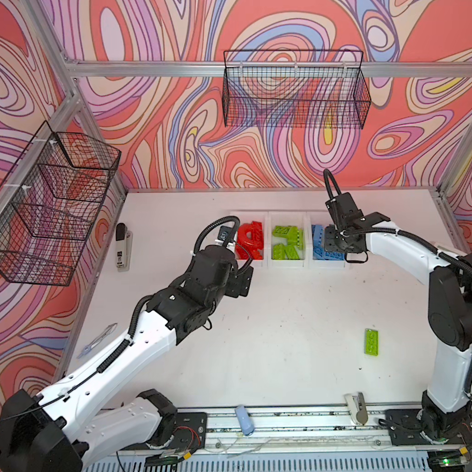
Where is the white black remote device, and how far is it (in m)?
(124, 237), 1.040 m
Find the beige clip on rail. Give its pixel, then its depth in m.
(358, 413), 0.752 m
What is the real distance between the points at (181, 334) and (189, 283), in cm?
8.6
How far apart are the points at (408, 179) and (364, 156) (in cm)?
22.1
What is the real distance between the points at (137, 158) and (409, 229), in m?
0.967
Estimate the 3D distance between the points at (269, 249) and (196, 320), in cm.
45.7
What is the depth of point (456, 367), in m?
0.573
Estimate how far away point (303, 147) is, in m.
1.158
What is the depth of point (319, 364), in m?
0.843
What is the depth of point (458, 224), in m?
1.203
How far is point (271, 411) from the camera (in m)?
0.778
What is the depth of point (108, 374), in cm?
44.6
